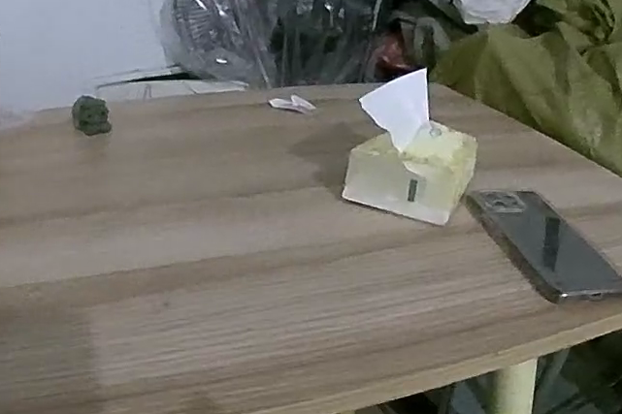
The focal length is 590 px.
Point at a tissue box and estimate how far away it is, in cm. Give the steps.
Location: (422, 180)
Endpoints: (351, 150), (468, 183)
Size in pixels = sqrt((468 - 351)^2 + (183 - 150)^2) = 122 px
Physical size: about 9.8 cm
Distance from the camera = focal length * physical size / size in pixels = 590 * 9.8 / 122 = 47.4 cm
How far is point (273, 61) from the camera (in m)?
0.94
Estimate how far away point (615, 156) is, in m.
0.67
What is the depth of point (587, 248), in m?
0.42
